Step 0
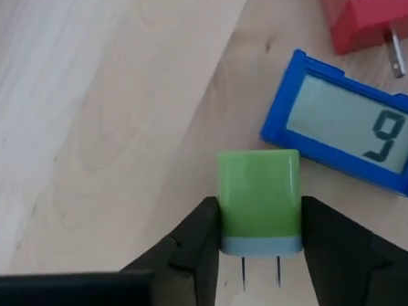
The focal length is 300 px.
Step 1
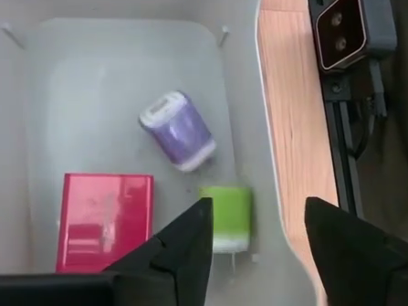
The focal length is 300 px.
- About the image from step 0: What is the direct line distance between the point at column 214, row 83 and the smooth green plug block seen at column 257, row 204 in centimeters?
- About 5.5 centimetres, straight-line.
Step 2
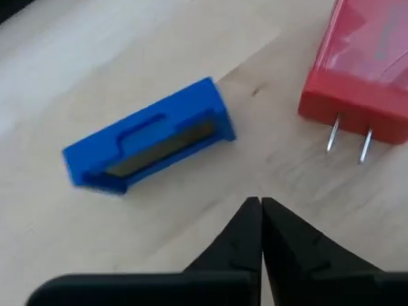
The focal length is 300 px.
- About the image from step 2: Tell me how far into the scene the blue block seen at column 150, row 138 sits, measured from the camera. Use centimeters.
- It's 10.6 centimetres away.
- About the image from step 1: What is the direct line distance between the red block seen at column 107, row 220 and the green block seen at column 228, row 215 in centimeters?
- It comes to 6.4 centimetres.
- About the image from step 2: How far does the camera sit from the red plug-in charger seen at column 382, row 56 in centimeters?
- Maybe 10.1 centimetres.
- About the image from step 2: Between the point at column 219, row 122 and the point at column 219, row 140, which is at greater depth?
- Probably the point at column 219, row 140.
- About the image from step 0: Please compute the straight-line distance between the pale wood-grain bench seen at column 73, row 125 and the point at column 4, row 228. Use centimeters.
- Just about 5.5 centimetres.
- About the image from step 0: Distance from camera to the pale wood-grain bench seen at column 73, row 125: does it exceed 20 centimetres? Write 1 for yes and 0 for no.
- 0
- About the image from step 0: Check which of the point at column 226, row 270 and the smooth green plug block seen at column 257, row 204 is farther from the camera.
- The point at column 226, row 270, I'd say.
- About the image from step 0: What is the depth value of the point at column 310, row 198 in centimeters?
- The point at column 310, row 198 sits about 10.0 centimetres away.
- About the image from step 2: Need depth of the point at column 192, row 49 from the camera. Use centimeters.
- 14.9 centimetres.
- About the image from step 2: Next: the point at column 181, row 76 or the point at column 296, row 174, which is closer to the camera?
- The point at column 296, row 174 is closer.
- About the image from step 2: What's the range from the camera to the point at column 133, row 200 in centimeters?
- Looks like 13.7 centimetres.
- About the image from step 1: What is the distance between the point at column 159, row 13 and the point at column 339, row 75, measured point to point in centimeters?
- They're about 13.5 centimetres apart.
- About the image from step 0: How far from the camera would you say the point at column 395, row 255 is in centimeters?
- I'd estimate 6.0 centimetres.
